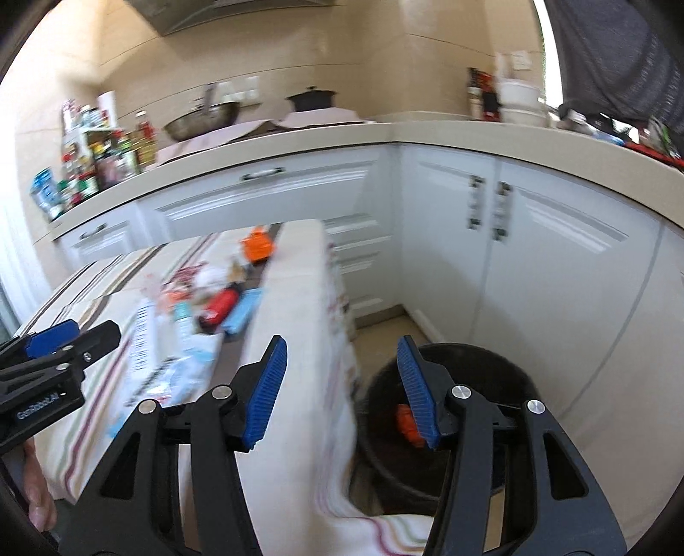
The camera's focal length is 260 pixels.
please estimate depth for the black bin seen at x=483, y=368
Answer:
15.0 inches
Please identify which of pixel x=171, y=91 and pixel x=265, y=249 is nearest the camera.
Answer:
Pixel x=265, y=249
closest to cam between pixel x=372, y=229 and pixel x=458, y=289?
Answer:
Pixel x=458, y=289
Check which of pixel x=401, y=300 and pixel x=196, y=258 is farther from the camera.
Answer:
Pixel x=401, y=300
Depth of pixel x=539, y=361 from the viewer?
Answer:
15.9 inches
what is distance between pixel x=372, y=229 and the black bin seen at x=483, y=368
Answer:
23.1 inches
